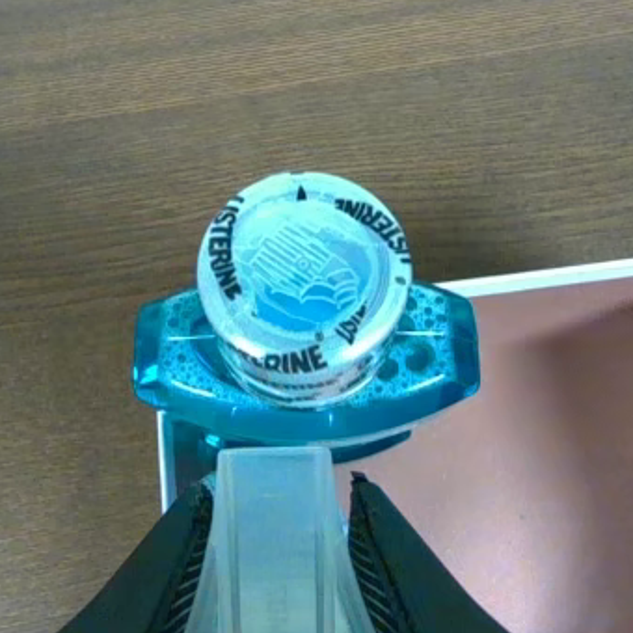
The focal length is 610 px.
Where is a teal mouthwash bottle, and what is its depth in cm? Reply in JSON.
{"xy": [313, 352], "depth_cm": 8.6}
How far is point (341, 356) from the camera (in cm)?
8.5
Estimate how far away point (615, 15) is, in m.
0.318
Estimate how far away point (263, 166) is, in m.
0.297
